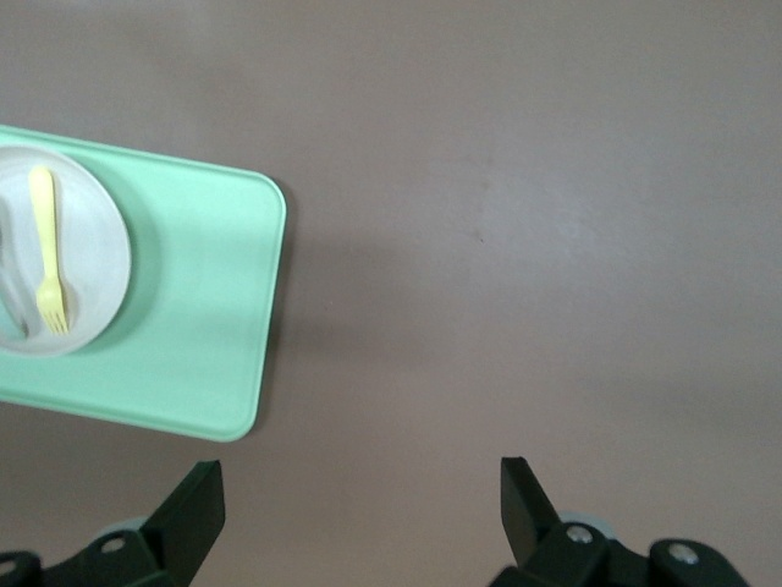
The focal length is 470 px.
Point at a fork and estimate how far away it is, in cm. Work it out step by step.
Location: (50, 300)
Endpoints: (37, 167), (54, 332)
Apparent span = √((54 − 37)² + (332 − 167)²) = 166 px
Actual span ≈ 16.0 cm
Distance from the camera = focal length × actual span / apparent span = 470 × 16.0 / 166 = 45.3 cm
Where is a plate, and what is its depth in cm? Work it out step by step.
Location: (93, 241)
Endpoints: (65, 157), (65, 352)
Apparent span = 352 − 157 = 195 px
Actual span ≈ 18.8 cm
Distance from the camera = focal length × actual span / apparent span = 470 × 18.8 / 195 = 45.3 cm
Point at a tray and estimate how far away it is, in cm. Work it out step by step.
Location: (175, 366)
Endpoints: (101, 418), (150, 153)
Apparent span = √((150 − 101)² + (418 − 153)²) = 269 px
Actual span ≈ 27.2 cm
Distance from the camera = focal length × actual span / apparent span = 470 × 27.2 / 269 = 47.5 cm
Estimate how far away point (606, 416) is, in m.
0.466
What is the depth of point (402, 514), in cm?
48.7
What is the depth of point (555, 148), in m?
0.434
